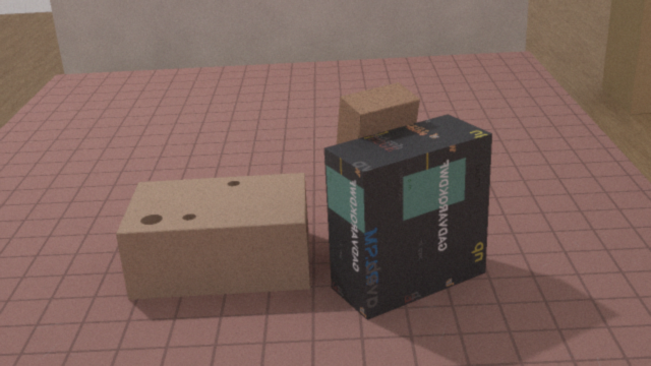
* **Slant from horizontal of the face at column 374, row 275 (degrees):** 90
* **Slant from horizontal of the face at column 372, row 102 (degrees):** 12
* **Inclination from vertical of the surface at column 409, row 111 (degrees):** 12
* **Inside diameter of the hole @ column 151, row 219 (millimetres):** 13
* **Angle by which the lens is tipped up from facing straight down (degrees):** 65
